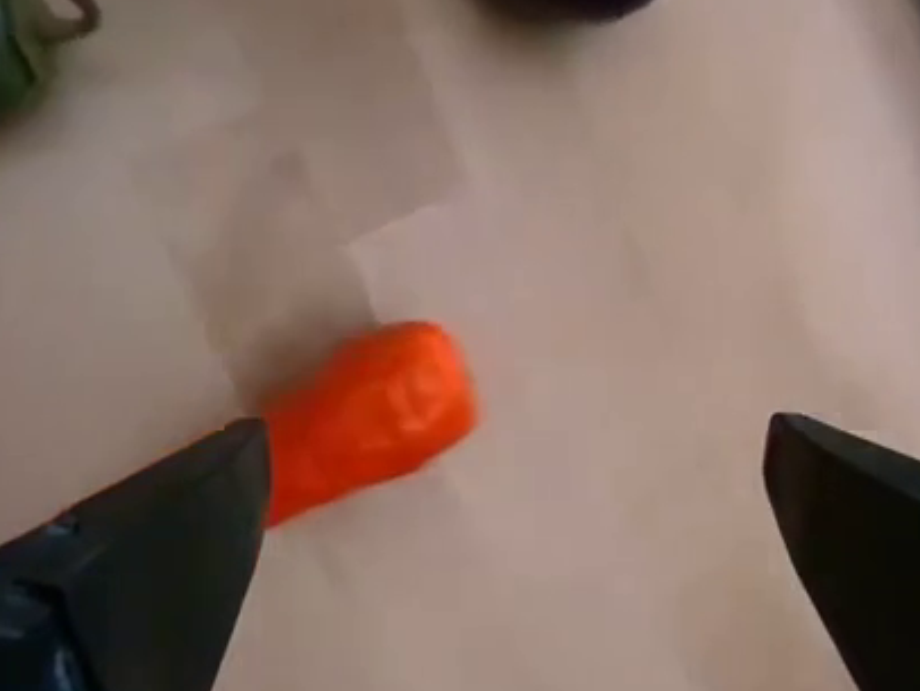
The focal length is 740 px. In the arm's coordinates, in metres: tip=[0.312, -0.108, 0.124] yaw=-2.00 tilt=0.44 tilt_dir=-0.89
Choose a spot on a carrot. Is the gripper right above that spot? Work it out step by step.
Carrot: pixel (363, 415)
Spot straight below the gripper: (414, 409)
Gap right in the image ≈ -0.014 m
Gap up in the image ≈ -0.001 m
Image right, in the arm's axes = (cos(yaw), sin(yaw)) = (cos(-2.00), sin(-2.00)) = (-0.416, -0.909)
Image up, in the arm's axes = (-sin(yaw), cos(yaw)) = (0.909, -0.416)
Move = gap right × image right + gap up × image up = -0.014 × (-0.416, -0.909) + (-0.001) × (0.909, -0.416) = (0.005, 0.013) m
Goal = tip + move = (0.312, -0.108) + (0.005, 0.013) = (0.317, -0.095) m
Distance to move = √(0.005² + 0.013²) = 0.014 m
Lined up (within 0.02 m)? 0.014 < 0.02, so yes
